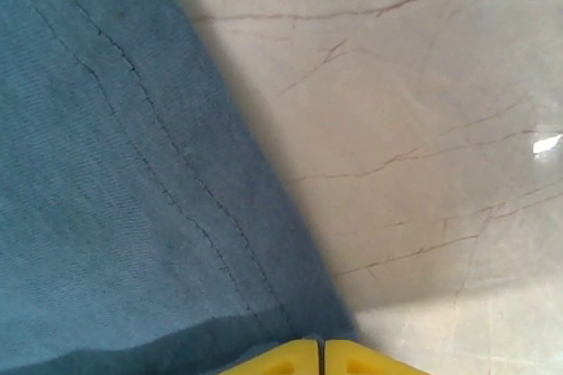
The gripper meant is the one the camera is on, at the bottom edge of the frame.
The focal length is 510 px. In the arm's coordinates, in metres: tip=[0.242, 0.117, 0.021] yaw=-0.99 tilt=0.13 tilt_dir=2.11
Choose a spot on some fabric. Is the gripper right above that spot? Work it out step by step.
Fabric: pixel (107, 239)
Where the gripper would land: (325, 337)
Offset right in the picture: about -0.037 m
Offset up in the picture: about 0.024 m
Picture right, in the arm's axes = (cos(yaw), sin(yaw)) = (cos(-0.99), sin(-0.99)) = (0.549, -0.836)
Picture up, in the arm's axes = (-sin(yaw), cos(yaw)) = (0.836, 0.549)
Move = offset right * picture right + offset up * picture up = -0.037 * (0.549, -0.836) + 0.024 * (0.836, 0.549) = (0.000, 0.044) m
Goal = tip + move = (0.242, 0.117) + (0.000, 0.044) = (0.242, 0.161) m
Length of the move = sqrt(0.000^2 + 0.044^2) = 0.044 m
Lined up (within 0.02 m)? 0.044 >= 0.02, so no
